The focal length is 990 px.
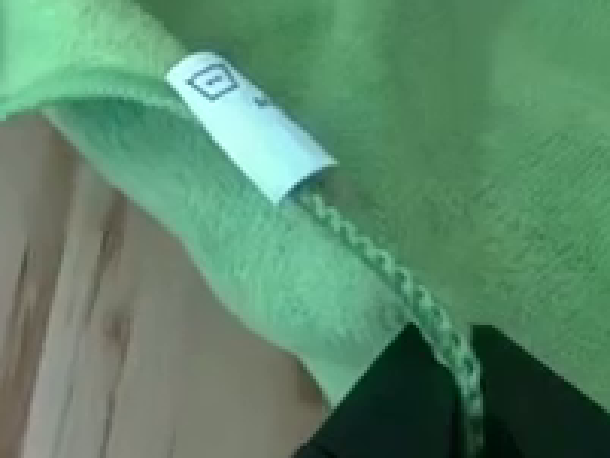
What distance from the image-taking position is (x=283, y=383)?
8.79 inches

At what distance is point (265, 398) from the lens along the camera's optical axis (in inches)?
8.75

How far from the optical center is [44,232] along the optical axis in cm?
23.6

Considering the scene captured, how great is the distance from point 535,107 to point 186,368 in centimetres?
10.5

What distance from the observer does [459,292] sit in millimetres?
223

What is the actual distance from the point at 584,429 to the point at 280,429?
0.148 m

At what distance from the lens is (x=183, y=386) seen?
22.3 centimetres

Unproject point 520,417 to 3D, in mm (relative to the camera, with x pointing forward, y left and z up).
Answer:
(81, -18, -16)

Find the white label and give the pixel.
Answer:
(244,122)

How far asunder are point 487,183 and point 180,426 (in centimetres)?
9.0

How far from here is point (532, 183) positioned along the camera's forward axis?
0.232 m

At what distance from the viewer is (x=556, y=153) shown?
0.235 meters

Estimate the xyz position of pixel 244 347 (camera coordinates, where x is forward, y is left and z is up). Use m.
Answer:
(0.227, 0.013, -0.027)

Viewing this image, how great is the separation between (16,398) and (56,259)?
33 mm

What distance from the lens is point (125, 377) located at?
22.3 centimetres
